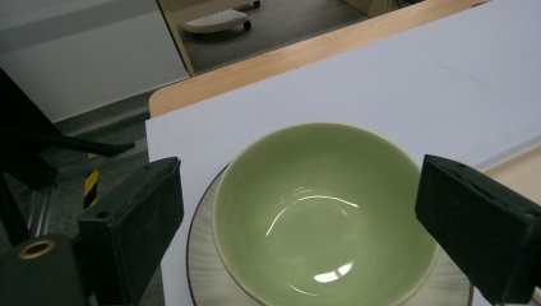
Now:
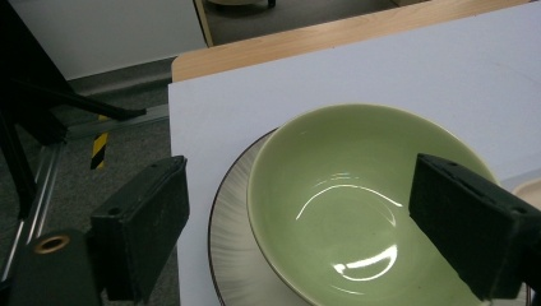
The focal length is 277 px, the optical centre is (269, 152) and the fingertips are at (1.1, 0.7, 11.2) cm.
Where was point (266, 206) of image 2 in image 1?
[234, 226]
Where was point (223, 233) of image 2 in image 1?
[201, 256]
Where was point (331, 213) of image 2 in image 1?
[299, 224]
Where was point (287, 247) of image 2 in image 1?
[260, 262]
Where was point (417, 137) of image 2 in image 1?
[367, 148]
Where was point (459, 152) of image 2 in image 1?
[402, 160]
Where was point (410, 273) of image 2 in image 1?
[370, 270]
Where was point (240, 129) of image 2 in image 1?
[214, 155]
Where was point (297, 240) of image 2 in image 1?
[269, 253]
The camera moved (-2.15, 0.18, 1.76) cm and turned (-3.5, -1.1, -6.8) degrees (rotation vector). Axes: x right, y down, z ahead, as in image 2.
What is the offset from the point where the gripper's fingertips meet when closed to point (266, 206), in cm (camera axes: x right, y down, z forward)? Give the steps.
Same point in image 1: (234, 226)
Lens distortion: small
With the camera's turn undone = (234, 226) rotated by (3.5, 1.1, 6.8) degrees = (232, 204)
Parallax in x = 232 − 266 = -34 px
Pixels from centre = 232 − 269 = -37 px
Depth = (focal length × move right − pixels from centre × move ahead) ÷ parallax = (277 × (-2.15) − (-37) × 1.76) ÷ (-34) = (-595.55 − (-65.12)) ÷ (-34) = -530.43 ÷ (-34) = 15.6 cm
Right of the camera = (x − centre x) × depth ÷ focal length = (266 − 269) × 15.6 ÷ 277 = -0.2 cm
Down from the camera = (y − centre y) × depth ÷ focal length = (206 − 152) × 15.6 ÷ 277 = 3.0 cm
Offset = (right, down, depth) − fingertips = (-0.2, 3.0, 15.6) − (1.1, 0.7, 11.2) = (-1.3, 2.3, 4.4) cm
Between the fingers? no
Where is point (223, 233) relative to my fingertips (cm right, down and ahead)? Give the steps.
Same point in image 1: (201, 256)
Lens distortion: small
With the camera's turn undone = (201, 256) rotated by (3.5, 1.1, 6.8) degrees = (197, 229)
Parallax in x = 197 − 223 = -26 px
Pixels from centre = 197 − 269 = -72 px
Depth = (focal length × move right − pixels from centre × move ahead) ÷ parallax = (277 × (-2.15) − (-72) × 1.76) ÷ (-26) = (-595.55 − (-126.72)) ÷ (-26) = -468.83 ÷ (-26) = 18.0 cm
Right of the camera = (x − centre x) × depth ÷ focal length = (223 − 269) × 18.0 ÷ 277 = -3.0 cm
Down from the camera = (y − centre y) × depth ÷ focal length = (233 − 152) × 18.0 ÷ 277 = 5.3 cm
Offset = (right, down, depth) − fingertips = (-3.0, 5.3, 18.0) − (1.1, 0.7, 11.2) = (-4.1, 4.6, 6.8) cm
Between the fingers? no
